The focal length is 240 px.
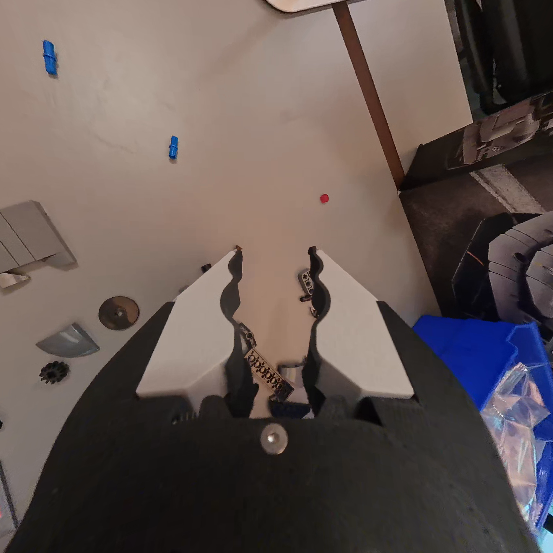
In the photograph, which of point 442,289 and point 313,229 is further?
point 442,289

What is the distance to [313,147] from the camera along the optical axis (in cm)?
22.5

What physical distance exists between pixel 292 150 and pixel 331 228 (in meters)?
0.08

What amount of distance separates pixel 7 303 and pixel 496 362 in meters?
0.36

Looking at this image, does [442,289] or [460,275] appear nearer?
[460,275]

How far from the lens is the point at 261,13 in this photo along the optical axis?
0.638ft

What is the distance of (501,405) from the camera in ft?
0.62

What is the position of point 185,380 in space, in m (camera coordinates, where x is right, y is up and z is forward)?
(-0.024, -0.028, 0.065)

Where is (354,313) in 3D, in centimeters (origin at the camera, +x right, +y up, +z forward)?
(2.9, -1.3, 8.8)

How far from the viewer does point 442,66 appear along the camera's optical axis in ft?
0.95

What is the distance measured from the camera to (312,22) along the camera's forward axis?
21.4cm

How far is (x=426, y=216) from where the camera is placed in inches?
10.35

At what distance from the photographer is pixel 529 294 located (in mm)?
225

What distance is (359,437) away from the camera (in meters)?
0.05

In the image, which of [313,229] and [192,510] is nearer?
[192,510]

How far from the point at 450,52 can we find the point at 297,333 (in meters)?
0.40

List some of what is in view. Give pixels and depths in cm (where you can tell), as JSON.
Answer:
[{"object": "dark disc", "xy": [118, 312], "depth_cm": 16.9}, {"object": "table", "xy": [207, 113], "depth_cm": 18.4}, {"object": "small grey connector", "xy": [306, 280]}, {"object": "red round stud", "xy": [324, 198], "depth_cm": 23.1}, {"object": "gear", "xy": [54, 372], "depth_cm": 15.3}]
